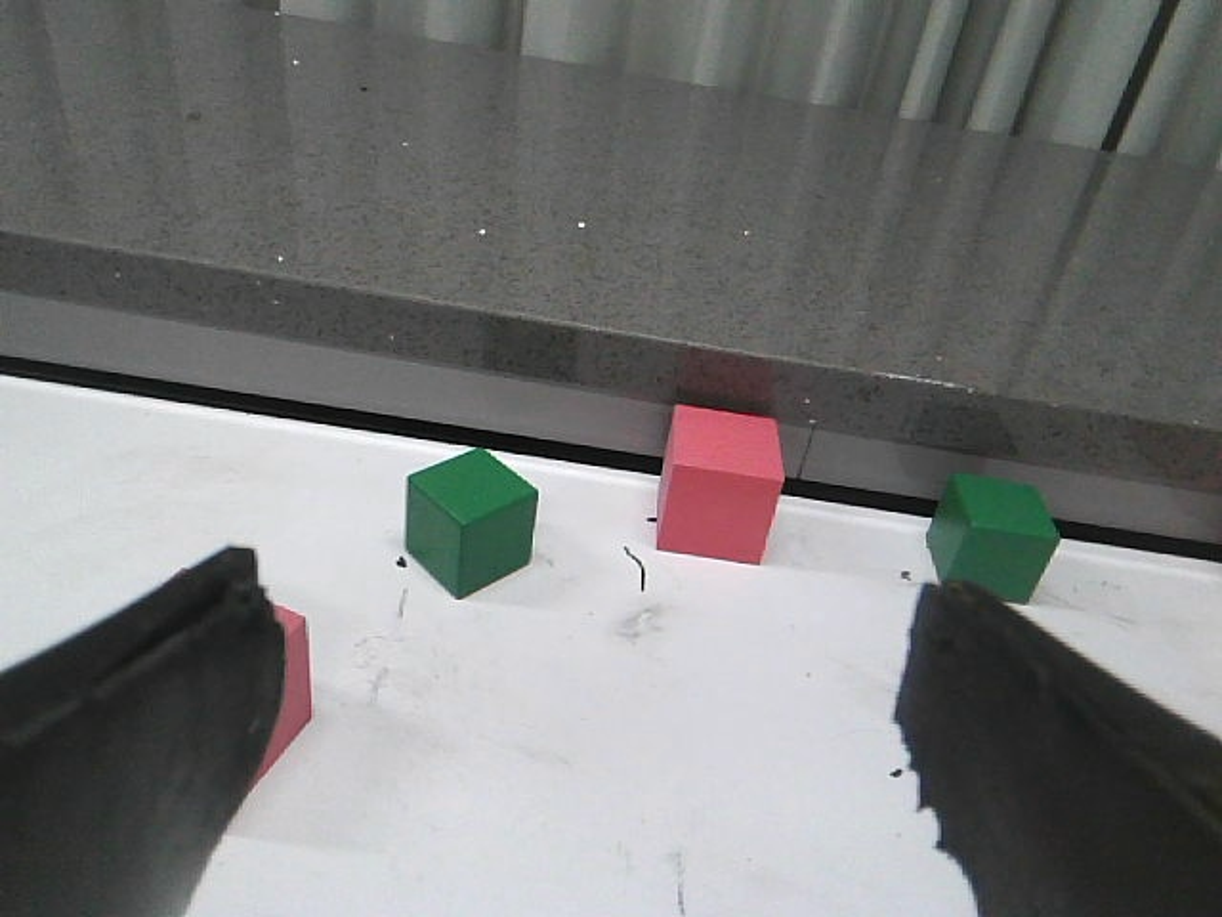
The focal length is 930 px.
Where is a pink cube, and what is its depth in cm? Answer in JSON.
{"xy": [722, 472], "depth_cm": 48.6}
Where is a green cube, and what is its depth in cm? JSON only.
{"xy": [468, 533], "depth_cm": 44.7}
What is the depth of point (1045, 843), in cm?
8.1
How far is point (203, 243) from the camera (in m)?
0.55
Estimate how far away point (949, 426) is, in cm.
54.1
